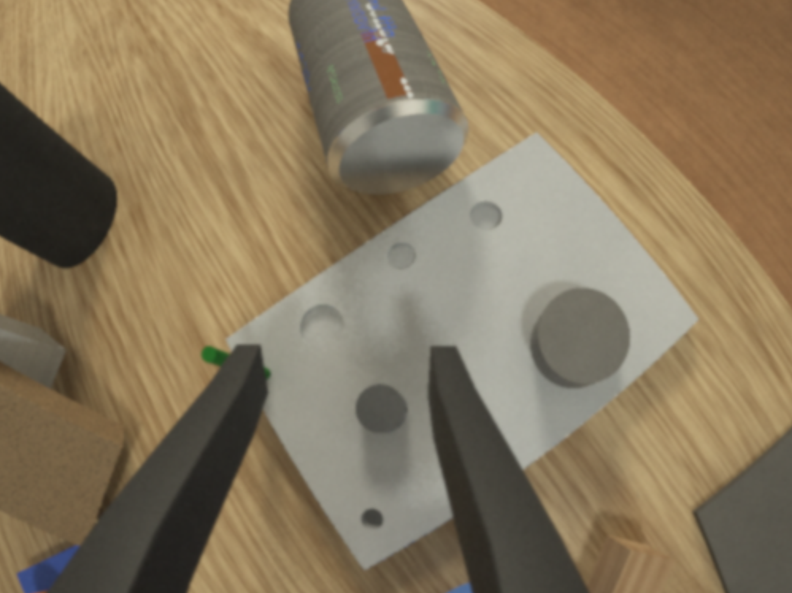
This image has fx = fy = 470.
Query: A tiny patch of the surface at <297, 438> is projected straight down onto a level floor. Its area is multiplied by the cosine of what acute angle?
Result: Around 0 degrees.
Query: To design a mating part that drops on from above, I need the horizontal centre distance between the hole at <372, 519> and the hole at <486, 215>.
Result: Around 0.144m.
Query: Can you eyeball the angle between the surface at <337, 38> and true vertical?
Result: Around 71 degrees.
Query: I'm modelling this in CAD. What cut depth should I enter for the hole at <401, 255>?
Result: Around 0.004m.
